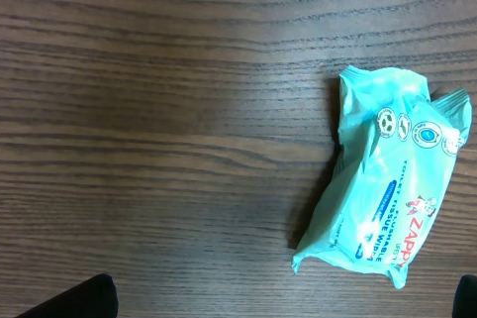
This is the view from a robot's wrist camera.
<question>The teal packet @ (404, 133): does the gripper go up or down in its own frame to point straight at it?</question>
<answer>up</answer>
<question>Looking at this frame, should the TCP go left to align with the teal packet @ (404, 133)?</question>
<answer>No</answer>
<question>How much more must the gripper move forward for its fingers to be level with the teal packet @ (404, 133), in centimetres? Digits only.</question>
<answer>8.3</answer>
